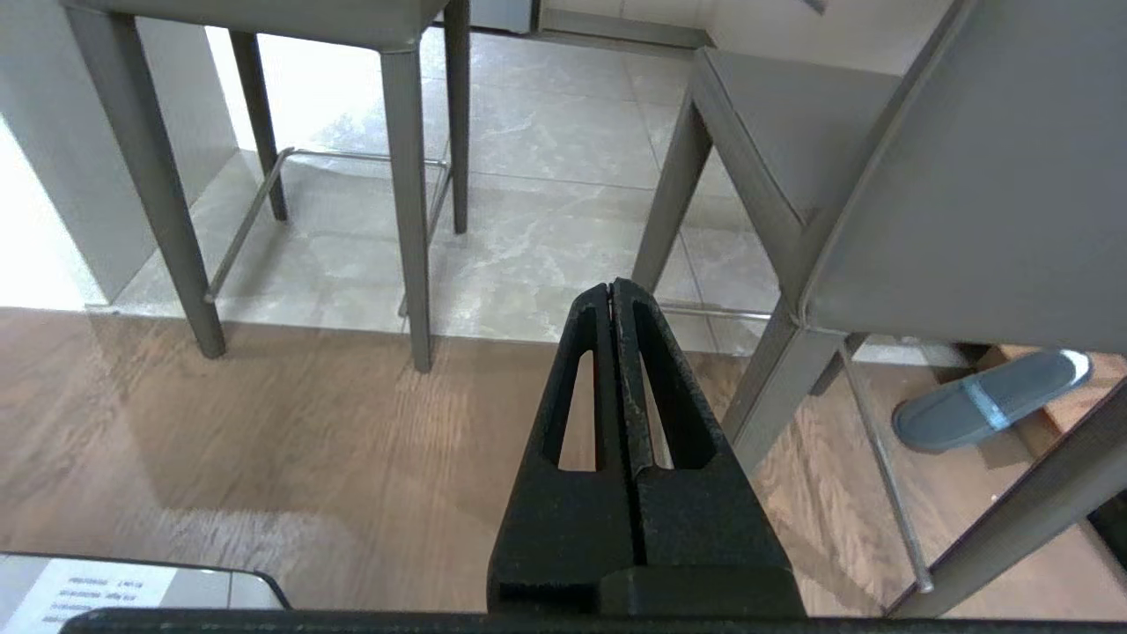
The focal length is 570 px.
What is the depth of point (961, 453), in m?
1.032
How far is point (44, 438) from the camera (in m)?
0.811
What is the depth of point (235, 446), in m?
0.846
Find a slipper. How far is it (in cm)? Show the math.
Pixel: (987, 401)
Endpoints: (983, 370), (1004, 429)
Apparent span = √((1004 - 983)² + (429 - 370)²) = 63 px
Actual span ≈ 10.4 cm
Distance from the camera = focal length × actual span / apparent span = 570 × 10.4 / 63 = 94.1 cm
